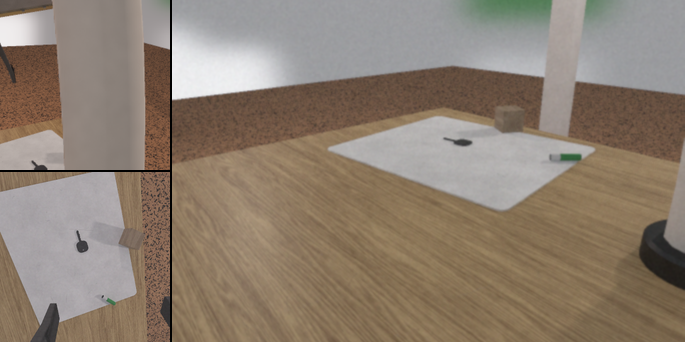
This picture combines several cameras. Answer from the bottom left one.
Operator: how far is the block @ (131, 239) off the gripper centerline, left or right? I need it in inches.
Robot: 3.5 in to the right.
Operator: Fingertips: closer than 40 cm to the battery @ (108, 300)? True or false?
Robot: True.
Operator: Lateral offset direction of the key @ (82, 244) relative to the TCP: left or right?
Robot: Left.
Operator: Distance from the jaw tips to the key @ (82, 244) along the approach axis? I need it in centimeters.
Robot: About 24.4 cm.
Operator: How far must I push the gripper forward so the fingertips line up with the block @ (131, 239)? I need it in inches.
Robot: About 9.1 in.
